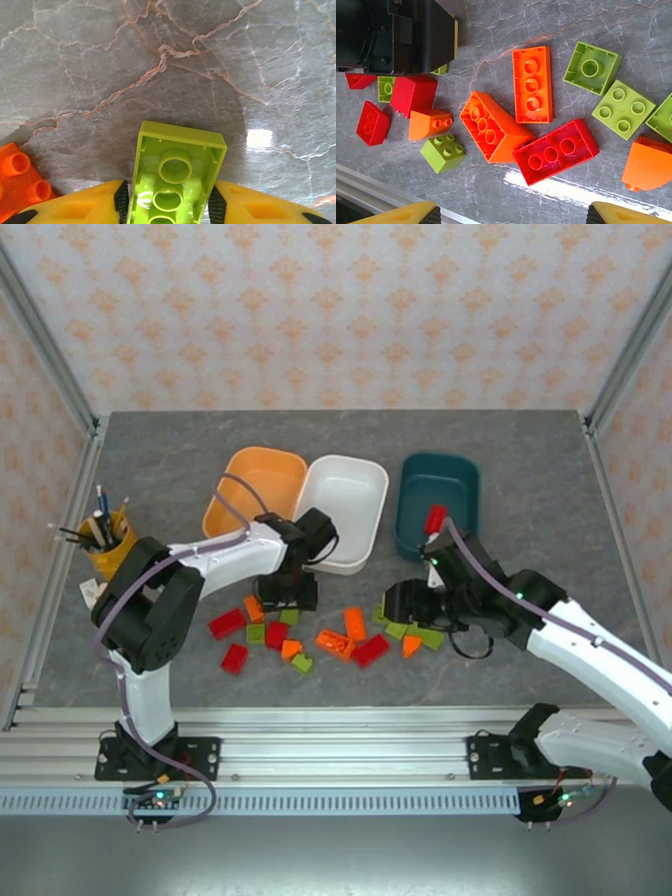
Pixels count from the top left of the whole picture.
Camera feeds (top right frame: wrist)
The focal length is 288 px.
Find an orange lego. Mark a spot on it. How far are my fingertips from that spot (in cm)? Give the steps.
Where the fingertips would meet: at (513, 214), depth: about 9.3 cm
Orange lego: at (492, 125), depth: about 25.2 cm
Forward = object depth - fingertip depth = 25.2 - 9.3 = 15.9 cm
Right of the fingertips: about -1.7 cm
Down from the fingertips: about -1.9 cm
Total distance = sqrt(forward^2 + right^2 + down^2) = sqrt(15.9^2 + (-1.7)^2 + (-1.9)^2) = 16.1 cm
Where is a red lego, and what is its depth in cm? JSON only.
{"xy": [555, 151], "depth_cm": 23.5}
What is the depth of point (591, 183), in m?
0.24
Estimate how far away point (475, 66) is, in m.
0.29
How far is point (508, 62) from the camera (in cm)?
26.9
